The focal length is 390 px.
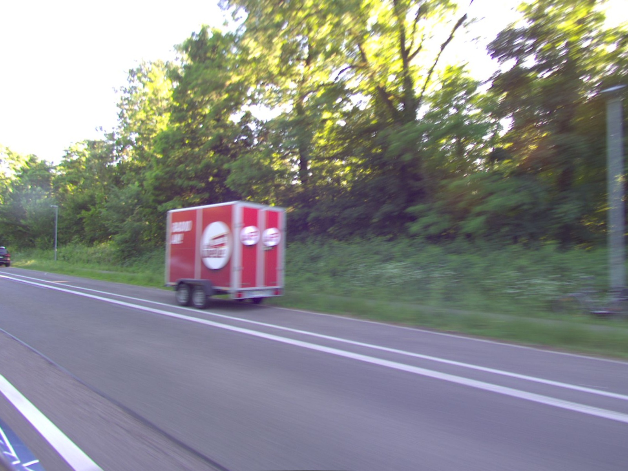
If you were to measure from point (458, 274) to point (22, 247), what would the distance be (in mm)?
52946

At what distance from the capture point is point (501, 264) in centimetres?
1182

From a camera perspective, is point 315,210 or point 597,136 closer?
point 597,136

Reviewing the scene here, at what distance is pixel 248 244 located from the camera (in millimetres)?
9412

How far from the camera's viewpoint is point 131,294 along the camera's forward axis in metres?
13.4

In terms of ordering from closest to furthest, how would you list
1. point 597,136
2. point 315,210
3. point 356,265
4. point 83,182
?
point 356,265 → point 597,136 → point 315,210 → point 83,182

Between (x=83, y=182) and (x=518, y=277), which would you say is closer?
(x=518, y=277)

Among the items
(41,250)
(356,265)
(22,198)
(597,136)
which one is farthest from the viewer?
(22,198)

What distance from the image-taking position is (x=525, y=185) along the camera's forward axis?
14.4 meters

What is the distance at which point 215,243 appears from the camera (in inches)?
379

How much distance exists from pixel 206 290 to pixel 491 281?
8.24 m

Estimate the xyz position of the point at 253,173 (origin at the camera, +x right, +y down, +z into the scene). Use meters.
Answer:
(-2.95, -2.94, 19.01)

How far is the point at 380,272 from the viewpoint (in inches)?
528

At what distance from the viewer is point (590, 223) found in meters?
16.5

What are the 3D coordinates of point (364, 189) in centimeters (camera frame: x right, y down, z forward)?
(264, -234, 2052)

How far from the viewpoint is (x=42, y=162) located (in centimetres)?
5765

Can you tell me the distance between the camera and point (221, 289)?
9.34m

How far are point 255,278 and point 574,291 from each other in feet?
27.2

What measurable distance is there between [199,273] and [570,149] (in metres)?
13.1

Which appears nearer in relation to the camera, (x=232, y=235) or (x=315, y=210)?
(x=232, y=235)

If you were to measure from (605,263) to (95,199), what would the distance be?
135ft

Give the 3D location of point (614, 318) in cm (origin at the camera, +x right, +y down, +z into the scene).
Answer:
(705, 189, 930)

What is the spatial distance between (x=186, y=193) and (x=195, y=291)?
19193 millimetres
